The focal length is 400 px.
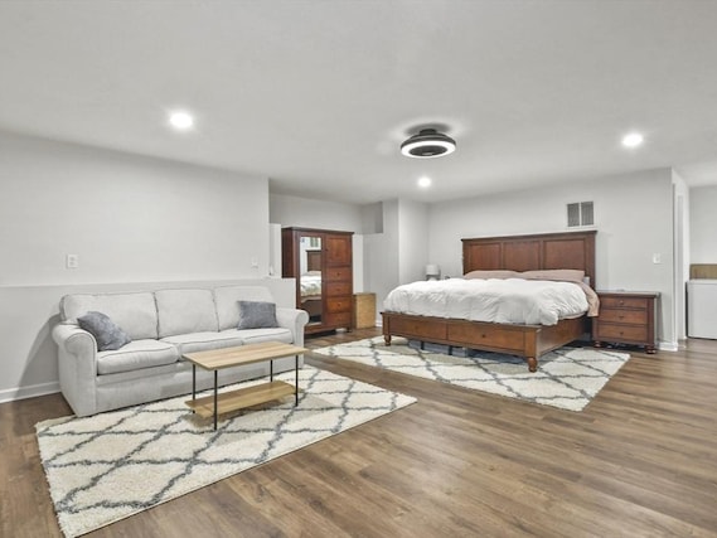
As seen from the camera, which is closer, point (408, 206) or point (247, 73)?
point (247, 73)

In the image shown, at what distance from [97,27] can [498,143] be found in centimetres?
345

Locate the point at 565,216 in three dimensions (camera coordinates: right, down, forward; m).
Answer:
(3.21, -0.82, 6.17)

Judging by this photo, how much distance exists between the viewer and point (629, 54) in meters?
2.36

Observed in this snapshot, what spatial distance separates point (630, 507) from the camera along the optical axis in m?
1.87

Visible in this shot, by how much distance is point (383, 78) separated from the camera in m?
2.68

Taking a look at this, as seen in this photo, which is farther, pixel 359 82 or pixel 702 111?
pixel 702 111

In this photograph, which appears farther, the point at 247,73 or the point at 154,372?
the point at 154,372

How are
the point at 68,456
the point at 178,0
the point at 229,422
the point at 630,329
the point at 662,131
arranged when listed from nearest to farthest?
the point at 178,0 < the point at 68,456 < the point at 229,422 < the point at 662,131 < the point at 630,329

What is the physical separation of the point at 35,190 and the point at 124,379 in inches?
82.1

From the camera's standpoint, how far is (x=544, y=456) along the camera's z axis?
2357 mm

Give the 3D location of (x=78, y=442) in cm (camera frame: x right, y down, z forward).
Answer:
(-181, 113, 259)

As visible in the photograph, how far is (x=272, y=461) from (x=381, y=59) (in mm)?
2490

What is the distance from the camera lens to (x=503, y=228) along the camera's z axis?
269 inches

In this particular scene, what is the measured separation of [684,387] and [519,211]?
3672mm

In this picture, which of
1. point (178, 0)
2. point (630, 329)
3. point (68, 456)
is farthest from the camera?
point (630, 329)

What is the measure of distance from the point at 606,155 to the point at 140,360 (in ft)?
17.2

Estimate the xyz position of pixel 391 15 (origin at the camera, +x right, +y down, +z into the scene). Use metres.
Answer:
(0.16, -1.27, 1.99)

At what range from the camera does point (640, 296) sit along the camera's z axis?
5034 millimetres

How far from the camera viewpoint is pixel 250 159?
15.1 feet

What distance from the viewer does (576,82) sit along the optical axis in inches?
108

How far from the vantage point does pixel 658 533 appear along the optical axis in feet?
5.50

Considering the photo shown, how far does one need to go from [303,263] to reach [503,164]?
327 centimetres
